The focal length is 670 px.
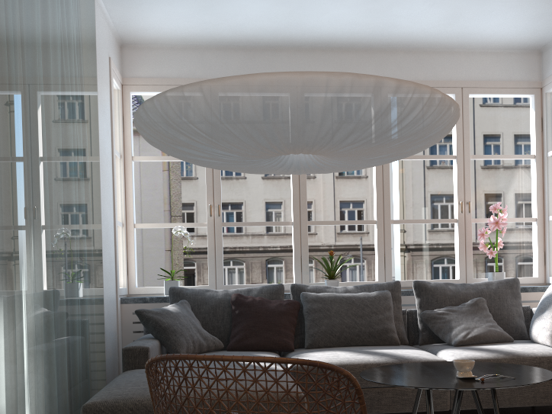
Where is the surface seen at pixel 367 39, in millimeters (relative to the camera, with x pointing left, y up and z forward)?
(-728, 1309, 5475)

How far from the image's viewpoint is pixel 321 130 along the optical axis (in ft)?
8.73

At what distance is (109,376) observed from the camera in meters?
4.46

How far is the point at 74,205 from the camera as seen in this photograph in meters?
3.73

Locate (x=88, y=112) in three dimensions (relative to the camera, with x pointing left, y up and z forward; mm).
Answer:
(1125, 560, 4244)

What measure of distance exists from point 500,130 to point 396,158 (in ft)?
176

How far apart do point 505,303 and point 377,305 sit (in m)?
0.99

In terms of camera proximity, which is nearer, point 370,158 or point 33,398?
point 33,398

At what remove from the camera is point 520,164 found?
173 ft

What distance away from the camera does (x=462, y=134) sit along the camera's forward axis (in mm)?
5647

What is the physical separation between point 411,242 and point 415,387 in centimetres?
5350

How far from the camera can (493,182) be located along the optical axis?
175 ft

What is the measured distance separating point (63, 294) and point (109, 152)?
1678 mm

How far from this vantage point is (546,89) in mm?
5648

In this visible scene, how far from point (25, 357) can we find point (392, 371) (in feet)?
5.18

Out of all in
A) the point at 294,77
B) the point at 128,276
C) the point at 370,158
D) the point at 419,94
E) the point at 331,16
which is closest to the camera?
the point at 294,77

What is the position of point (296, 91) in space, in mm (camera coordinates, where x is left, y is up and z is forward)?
(-74, 410, 2479)

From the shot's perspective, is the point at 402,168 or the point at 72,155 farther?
the point at 402,168

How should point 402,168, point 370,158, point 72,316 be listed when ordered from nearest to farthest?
point 370,158 < point 72,316 < point 402,168

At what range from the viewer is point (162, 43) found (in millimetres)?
5548

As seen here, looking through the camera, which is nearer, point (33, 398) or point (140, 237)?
point (33, 398)

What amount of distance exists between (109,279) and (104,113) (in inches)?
44.2

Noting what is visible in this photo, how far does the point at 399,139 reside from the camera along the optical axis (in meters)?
2.85
